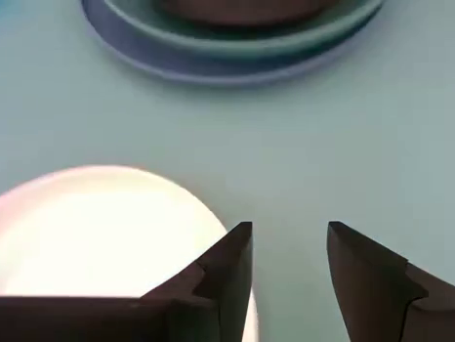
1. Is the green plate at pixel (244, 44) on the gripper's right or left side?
Left, I think.
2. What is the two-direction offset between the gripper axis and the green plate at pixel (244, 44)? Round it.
It's 2cm to the left and 7cm up.
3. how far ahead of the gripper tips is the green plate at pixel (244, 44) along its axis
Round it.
Roughly 14cm.
